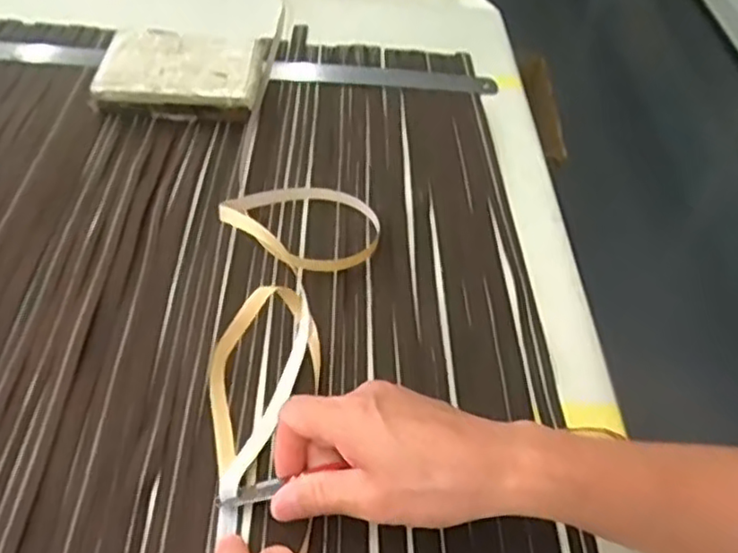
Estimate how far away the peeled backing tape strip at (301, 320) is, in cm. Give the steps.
Edge pixels: (254, 194), (234, 498)
Physical size ≈ 19.9 cm
Size in pixels = √((254 - 234)² + (498 - 194)²) = 305 px
Focal length ≈ 690 px
Distance = focal length × physical size / size in pixels = 690 × 19.9 / 305 = 45.0 cm
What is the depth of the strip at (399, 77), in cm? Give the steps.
Edge pixels: (270, 70), (497, 85)
Physical size ≈ 22.4 cm
Size in pixels = √((497 - 270)² + (85 - 70)²) = 227 px
Distance = focal length × physical size / size in pixels = 690 × 22.4 / 227 = 68.1 cm
